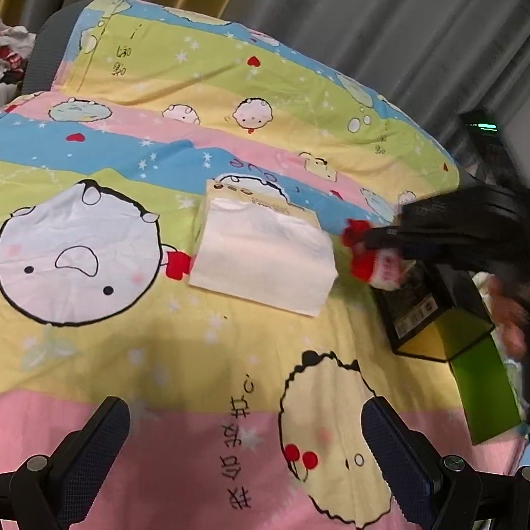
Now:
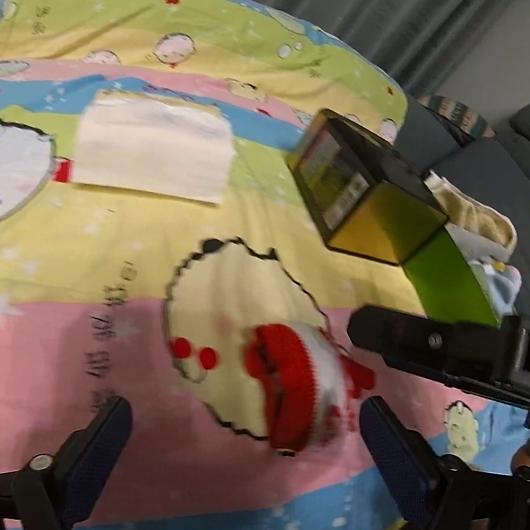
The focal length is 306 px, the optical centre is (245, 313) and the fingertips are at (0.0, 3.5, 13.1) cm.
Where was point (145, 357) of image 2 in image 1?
[266, 462]
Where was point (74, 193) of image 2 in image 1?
[188, 294]
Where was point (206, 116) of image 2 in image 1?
[310, 230]
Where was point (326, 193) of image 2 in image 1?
[398, 303]
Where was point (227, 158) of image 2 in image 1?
[330, 280]
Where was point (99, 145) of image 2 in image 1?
[221, 257]
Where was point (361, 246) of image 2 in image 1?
[420, 349]
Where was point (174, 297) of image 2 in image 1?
[284, 408]
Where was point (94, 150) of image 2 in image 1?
[216, 261]
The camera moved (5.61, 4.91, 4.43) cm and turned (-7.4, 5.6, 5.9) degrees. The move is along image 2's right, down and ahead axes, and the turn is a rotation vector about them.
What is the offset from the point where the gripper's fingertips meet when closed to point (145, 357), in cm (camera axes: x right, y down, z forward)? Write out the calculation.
Match in image 1: (266, 462)
Lens distortion: too large to triangulate
Depth: about 15.3 cm
Right of the camera: about -5.3 cm
Down from the camera: about 2.3 cm
From the fingertips = (right, down, depth) - fingertips = (-5.3, 2.3, 15.3) - (0.0, 3.5, 13.1) = (-5.3, -1.2, 2.2) cm
Between the fingers? no
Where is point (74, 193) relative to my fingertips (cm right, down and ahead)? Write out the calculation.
Match in image 1: (188, 294)
Lens distortion: too large to triangulate
Depth: about 19.0 cm
Right of the camera: about -12.8 cm
Down from the camera: about -9.0 cm
From the fingertips = (right, down, depth) - fingertips = (-12.8, -9.0, 19.0) - (0.0, 3.5, 13.1) = (-12.8, -12.5, 5.9) cm
Between the fingers? no
